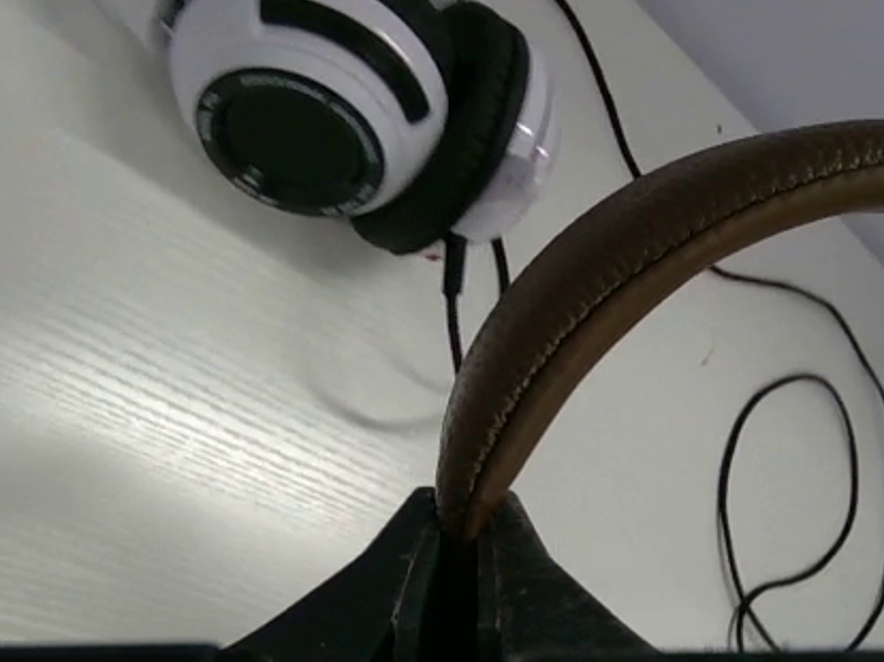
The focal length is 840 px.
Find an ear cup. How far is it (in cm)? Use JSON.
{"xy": [487, 43], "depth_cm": 30.2}
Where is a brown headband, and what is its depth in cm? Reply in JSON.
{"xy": [712, 203], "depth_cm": 11.1}
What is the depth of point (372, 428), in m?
0.36
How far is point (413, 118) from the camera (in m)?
0.28
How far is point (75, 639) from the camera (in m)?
0.28
